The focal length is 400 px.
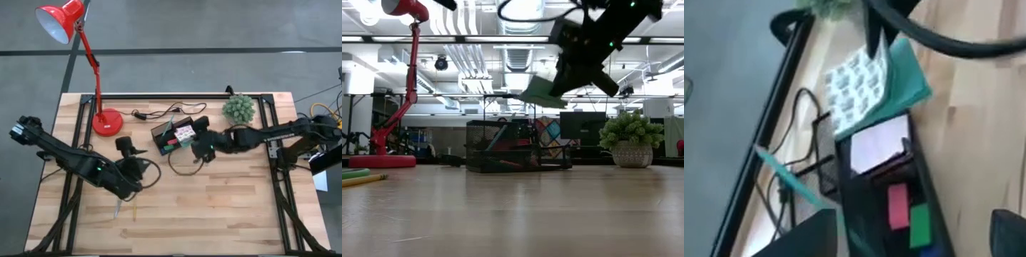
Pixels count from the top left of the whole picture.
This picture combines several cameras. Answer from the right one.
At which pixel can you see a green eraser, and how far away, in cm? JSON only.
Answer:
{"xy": [917, 224], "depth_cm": 36.8}

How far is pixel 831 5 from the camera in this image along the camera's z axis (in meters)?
0.527

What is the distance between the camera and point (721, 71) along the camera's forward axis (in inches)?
105.00

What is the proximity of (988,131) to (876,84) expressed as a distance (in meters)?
0.161

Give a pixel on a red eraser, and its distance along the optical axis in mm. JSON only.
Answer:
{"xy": [897, 203], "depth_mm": 392}

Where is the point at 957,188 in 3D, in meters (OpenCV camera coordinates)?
(0.100, 0.058, 0.382)

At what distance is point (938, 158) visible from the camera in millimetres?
411

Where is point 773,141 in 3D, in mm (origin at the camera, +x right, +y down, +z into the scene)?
(-116, 19, 581)

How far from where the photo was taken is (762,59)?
2450 mm

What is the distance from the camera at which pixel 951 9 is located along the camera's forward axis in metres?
0.506

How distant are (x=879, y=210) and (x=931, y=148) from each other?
0.286ft

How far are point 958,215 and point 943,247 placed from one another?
0.037m

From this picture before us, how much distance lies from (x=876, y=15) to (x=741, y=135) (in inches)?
78.88

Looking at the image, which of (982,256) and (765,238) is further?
(765,238)

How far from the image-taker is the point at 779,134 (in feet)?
1.907

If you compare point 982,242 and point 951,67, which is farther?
point 951,67

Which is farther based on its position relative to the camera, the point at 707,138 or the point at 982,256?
the point at 707,138

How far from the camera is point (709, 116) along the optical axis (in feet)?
8.102

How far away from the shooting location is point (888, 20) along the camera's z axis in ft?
0.897
